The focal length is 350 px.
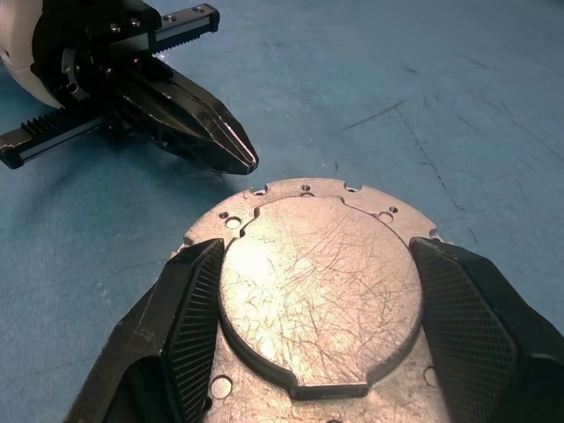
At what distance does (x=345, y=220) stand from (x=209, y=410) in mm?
63

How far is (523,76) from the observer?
0.903 feet

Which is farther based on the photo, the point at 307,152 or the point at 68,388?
the point at 307,152

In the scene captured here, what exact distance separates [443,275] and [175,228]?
0.366 feet

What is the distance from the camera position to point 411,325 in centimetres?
8.5

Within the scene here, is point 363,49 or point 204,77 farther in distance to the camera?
point 363,49

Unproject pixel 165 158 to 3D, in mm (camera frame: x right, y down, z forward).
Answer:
(-59, -29, 182)

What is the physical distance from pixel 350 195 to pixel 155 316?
0.08 meters

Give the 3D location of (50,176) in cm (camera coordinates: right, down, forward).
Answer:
(-11.2, -1.8, 17.0)

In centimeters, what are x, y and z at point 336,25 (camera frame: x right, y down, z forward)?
(5.3, -17.0, 31.0)

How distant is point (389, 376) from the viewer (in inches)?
3.20

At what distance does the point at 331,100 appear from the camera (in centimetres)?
22.9

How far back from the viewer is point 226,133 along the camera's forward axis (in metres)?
0.14

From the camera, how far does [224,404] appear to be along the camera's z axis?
78 millimetres

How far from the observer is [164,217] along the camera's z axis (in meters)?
0.16

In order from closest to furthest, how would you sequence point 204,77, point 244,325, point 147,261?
1. point 244,325
2. point 147,261
3. point 204,77

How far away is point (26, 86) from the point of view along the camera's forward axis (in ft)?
0.51

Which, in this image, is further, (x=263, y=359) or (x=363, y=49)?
(x=363, y=49)

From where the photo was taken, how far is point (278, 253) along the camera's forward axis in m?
0.10

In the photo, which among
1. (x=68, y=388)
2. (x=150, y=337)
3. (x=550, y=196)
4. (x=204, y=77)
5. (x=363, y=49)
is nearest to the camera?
(x=150, y=337)

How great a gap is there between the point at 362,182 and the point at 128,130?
12.2 cm

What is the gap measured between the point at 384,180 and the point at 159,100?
0.12 meters

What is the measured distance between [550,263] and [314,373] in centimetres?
14.4
